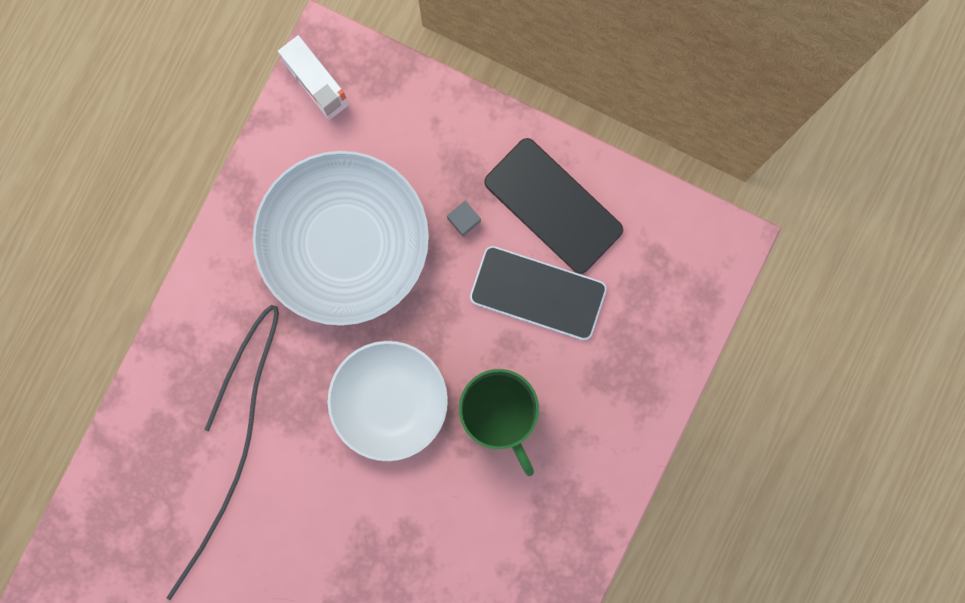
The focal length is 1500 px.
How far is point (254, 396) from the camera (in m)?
1.658
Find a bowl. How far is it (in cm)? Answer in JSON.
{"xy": [387, 401], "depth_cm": 165.8}
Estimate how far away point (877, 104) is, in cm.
256.3
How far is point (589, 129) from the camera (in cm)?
256.0
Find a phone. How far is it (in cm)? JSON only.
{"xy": [553, 206], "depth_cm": 167.4}
